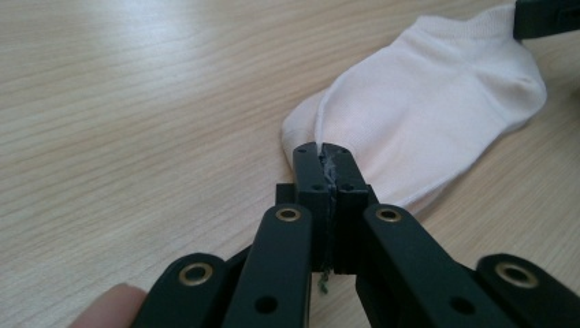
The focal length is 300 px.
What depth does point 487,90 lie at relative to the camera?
185 mm

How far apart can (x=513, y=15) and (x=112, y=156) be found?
24.2cm

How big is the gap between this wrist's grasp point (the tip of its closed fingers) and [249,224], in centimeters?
3.3

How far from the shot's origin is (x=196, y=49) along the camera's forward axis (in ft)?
0.556

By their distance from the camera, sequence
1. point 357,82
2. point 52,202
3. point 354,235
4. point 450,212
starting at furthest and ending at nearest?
point 357,82 > point 450,212 > point 52,202 > point 354,235

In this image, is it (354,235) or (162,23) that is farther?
(162,23)

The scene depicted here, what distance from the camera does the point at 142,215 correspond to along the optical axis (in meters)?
0.115

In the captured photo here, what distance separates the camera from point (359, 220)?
0.262 feet

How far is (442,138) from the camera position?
6.28 inches

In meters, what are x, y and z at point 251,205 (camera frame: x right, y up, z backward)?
(-0.017, -0.018, -0.127)

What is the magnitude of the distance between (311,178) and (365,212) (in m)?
0.020

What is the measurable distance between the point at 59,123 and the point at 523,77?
0.841ft

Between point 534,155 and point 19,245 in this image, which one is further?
point 534,155

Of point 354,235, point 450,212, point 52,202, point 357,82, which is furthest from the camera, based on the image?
point 357,82

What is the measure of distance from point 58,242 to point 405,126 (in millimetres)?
162

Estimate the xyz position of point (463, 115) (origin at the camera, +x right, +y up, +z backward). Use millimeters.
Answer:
(100, 28, -171)

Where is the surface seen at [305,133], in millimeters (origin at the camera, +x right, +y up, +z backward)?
(7, 14, -134)

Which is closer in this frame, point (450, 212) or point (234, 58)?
point (450, 212)

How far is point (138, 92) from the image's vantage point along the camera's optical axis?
0.479 feet

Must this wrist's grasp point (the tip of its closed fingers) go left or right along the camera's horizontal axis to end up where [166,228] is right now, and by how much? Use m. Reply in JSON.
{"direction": "left", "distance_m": 0.058}

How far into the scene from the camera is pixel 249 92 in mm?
161

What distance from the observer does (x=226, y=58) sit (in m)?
0.171

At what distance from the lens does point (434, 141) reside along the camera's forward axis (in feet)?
0.515

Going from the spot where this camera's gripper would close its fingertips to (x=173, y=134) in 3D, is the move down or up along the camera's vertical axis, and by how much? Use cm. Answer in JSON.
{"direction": "up", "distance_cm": 2.1}

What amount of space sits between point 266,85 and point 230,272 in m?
0.123

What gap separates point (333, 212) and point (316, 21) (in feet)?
0.557

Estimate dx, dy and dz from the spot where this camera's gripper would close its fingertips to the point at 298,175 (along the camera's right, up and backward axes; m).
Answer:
(-0.007, 0.004, 0.024)
